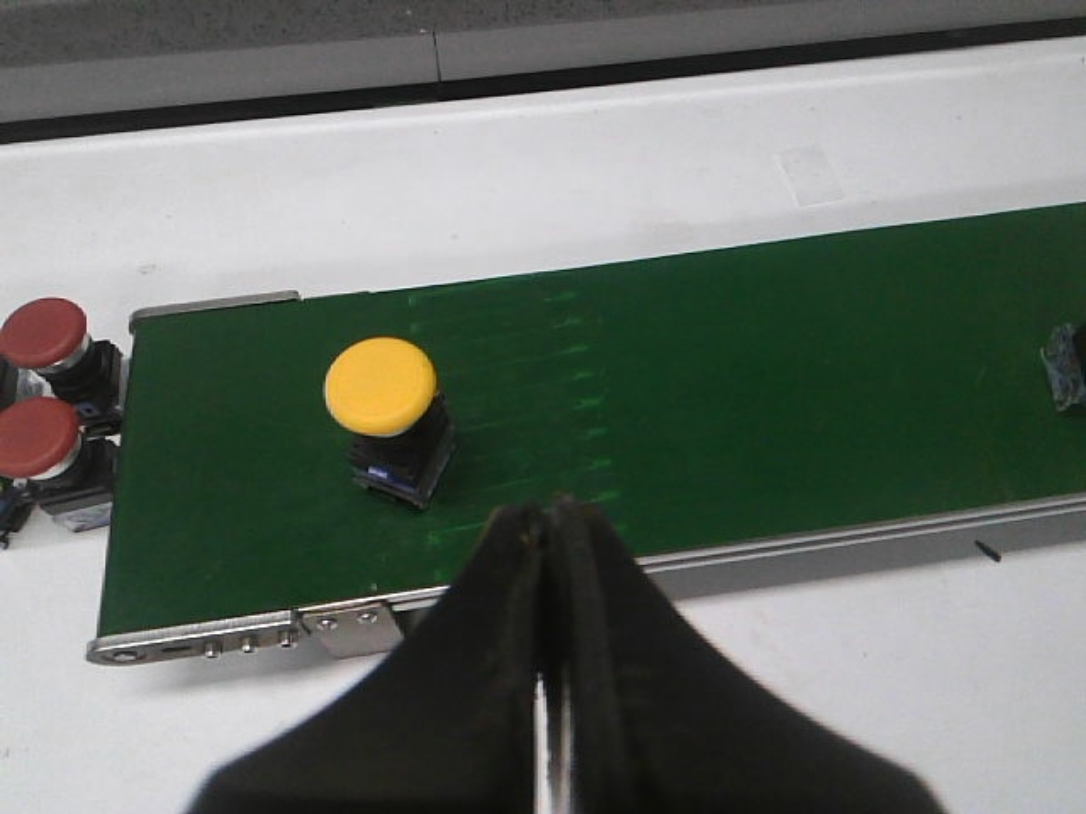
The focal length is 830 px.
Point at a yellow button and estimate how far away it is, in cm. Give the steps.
Location: (382, 380)
Edge pixels: (324, 386), (435, 386)
Apparent size = 435 − 324 = 111 px
True size ≈ 3.8 cm
Depth = focal length × true size ÷ apparent size = 830 × 3.8 ÷ 111 = 28.4 cm
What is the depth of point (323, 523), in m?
0.337
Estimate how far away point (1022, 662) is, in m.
0.374
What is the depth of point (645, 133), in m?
0.544
